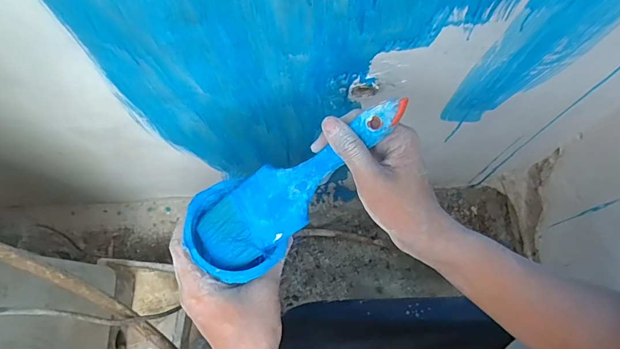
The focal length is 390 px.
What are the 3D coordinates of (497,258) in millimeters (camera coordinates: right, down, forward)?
(142, 64, 295)

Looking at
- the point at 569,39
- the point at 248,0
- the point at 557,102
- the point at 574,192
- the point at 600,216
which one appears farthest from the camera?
the point at 574,192

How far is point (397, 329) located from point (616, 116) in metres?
0.483

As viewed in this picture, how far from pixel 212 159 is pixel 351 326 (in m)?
0.411

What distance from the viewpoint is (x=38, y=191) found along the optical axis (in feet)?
2.946

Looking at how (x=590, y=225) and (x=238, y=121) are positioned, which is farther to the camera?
(x=590, y=225)

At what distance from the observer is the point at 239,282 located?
1.088ft

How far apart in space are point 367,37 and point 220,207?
0.224 meters

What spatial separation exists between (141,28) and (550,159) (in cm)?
71.8

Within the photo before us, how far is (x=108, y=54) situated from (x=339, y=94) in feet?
0.867

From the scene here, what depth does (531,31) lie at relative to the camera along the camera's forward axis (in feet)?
1.304

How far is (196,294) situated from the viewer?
12.53 inches

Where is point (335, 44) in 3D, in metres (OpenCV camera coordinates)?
(0.026, -0.136, 0.408)

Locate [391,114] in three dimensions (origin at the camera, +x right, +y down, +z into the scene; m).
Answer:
(0.063, -0.046, 0.302)

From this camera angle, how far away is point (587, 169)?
2.168 feet

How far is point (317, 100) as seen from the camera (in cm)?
51.5

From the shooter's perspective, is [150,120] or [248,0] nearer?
[248,0]

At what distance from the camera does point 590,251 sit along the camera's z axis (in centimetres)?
61.6

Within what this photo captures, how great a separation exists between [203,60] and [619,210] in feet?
2.076

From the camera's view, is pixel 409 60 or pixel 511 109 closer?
pixel 409 60

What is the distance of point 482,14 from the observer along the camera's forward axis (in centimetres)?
37.2

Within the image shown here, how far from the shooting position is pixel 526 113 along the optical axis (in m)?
0.595

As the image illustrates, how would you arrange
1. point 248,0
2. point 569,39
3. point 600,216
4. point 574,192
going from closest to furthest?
point 248,0 < point 569,39 < point 600,216 < point 574,192
